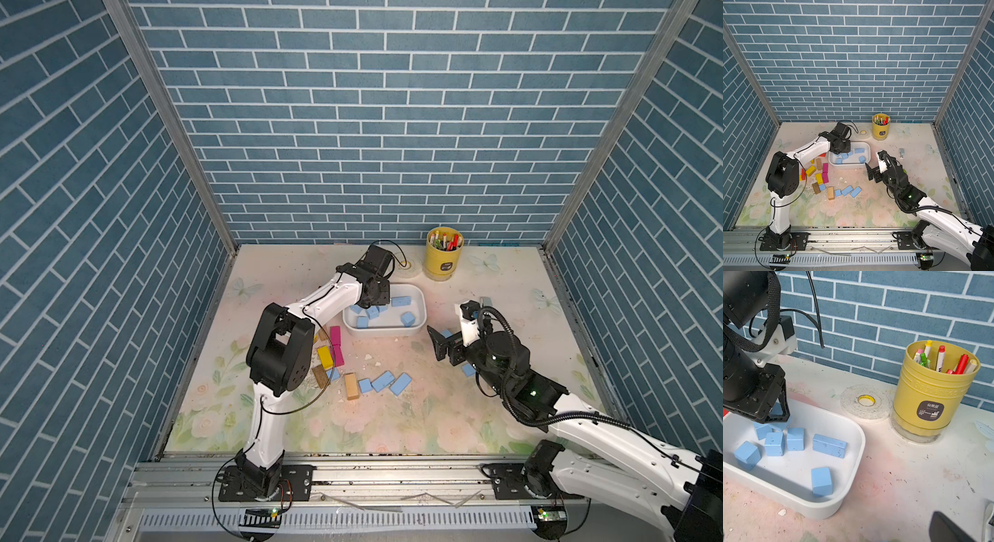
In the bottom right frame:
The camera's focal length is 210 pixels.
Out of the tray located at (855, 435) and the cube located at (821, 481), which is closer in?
It's the cube.
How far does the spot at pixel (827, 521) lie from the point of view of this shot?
The camera is 31.3 centimeters from the spot at pixel (827, 521).
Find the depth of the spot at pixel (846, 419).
Somewhere near 38.3 centimeters.
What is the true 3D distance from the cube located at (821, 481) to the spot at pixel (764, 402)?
My estimate is 15.4 centimeters.
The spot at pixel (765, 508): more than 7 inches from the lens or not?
Yes.
